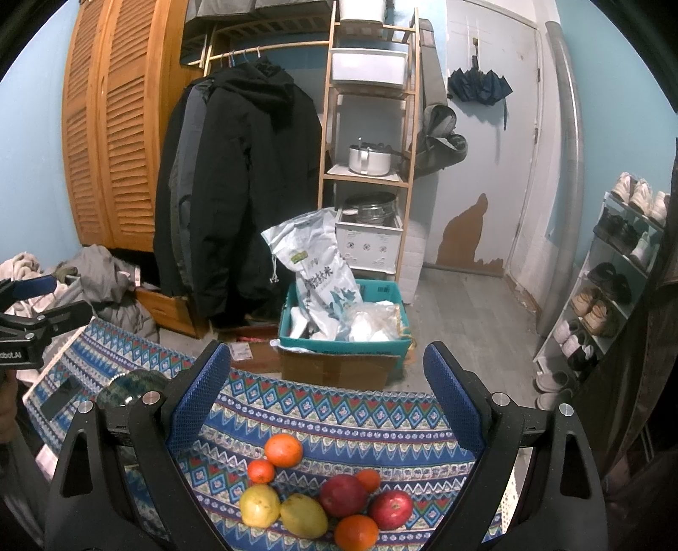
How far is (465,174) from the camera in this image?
54.90 inches

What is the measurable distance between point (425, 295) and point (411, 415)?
109.5cm

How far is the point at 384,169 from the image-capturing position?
0.807 meters

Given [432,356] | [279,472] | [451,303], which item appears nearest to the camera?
[432,356]

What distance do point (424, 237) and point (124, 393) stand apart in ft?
4.066

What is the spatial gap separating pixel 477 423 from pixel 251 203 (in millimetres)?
702

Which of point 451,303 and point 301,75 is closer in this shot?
point 301,75

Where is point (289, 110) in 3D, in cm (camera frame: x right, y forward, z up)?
(-15.9, 73.6, 54.8)

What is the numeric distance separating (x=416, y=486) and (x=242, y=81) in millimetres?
1002

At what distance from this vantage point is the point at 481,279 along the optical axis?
1646 millimetres

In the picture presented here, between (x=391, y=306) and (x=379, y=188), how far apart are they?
0.587 metres

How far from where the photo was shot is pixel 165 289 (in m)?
0.751

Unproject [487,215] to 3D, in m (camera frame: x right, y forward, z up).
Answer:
(0.988, 1.503, 0.395)

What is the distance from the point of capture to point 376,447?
1.300ft

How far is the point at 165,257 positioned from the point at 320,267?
503mm

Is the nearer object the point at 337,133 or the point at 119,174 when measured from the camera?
the point at 119,174

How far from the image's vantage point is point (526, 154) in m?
1.240

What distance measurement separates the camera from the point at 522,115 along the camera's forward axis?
111.2 cm

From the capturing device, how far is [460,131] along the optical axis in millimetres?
1260

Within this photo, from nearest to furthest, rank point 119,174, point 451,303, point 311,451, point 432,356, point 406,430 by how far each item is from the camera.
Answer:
point 432,356
point 311,451
point 406,430
point 119,174
point 451,303

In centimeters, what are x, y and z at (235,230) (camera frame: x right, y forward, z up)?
(-27.4, 65.2, 12.1)

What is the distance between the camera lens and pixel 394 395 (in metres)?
0.478
